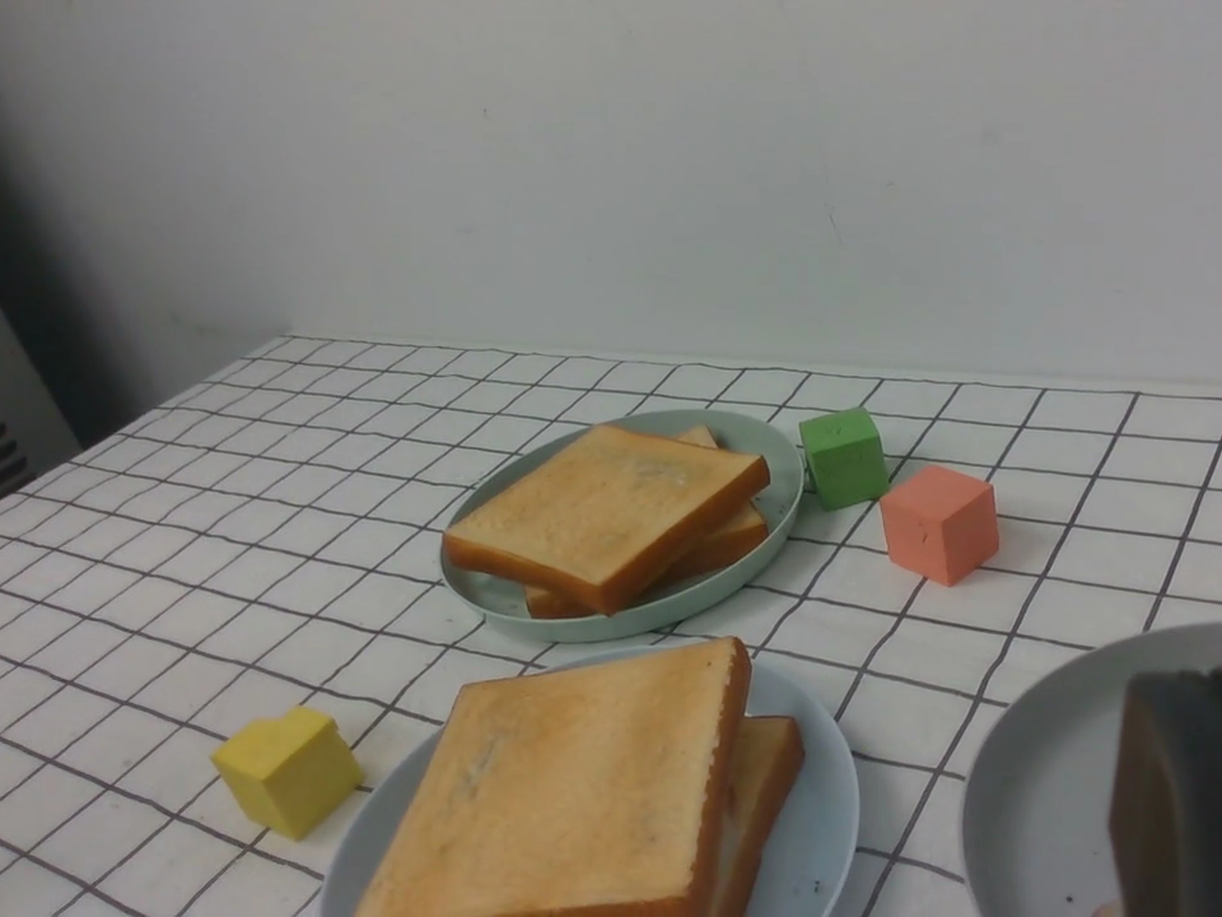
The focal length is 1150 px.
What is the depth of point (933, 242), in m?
0.626
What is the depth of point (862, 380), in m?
0.685
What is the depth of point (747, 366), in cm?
73.6
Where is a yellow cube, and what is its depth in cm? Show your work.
Location: (284, 762)
Endpoints: (240, 804), (340, 737)
Apparent span = sqrt((340 - 240)^2 + (804 - 737)^2) = 120 px
Physical span: about 4.5 cm
Distance from the camera = focal length * physical span / apparent span = 1150 * 4.5 / 120 = 43.1 cm
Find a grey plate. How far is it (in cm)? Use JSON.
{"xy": [1036, 845], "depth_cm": 37.4}
